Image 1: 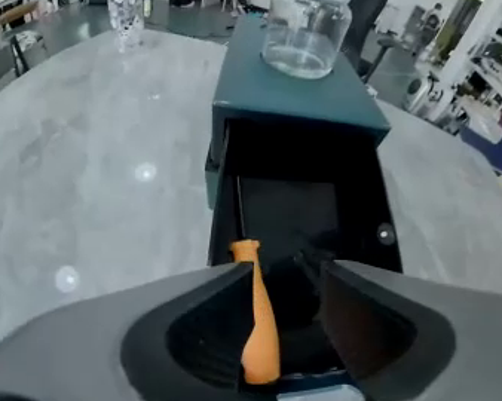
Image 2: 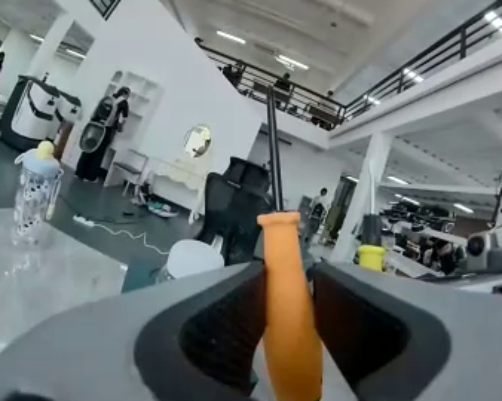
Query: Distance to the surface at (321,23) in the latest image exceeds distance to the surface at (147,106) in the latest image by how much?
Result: 1.032 m behind.
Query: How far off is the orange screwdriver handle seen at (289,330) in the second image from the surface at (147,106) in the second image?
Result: roughly 4.090 m
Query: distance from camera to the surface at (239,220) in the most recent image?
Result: That's 1.473 m.
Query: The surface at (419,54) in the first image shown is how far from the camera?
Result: That's 3.336 m.
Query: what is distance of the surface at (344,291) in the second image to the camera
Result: Estimated at 0.086 m.
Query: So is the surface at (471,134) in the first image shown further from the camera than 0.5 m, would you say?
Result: Yes.
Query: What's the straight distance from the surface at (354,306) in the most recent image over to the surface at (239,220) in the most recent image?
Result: My estimate is 1.400 m.
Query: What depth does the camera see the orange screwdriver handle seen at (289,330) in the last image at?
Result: About 0.108 m.
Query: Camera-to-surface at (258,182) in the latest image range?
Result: The surface at (258,182) in the latest image sits about 1.396 m away.
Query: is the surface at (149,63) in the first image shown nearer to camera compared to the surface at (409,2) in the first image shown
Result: Yes.
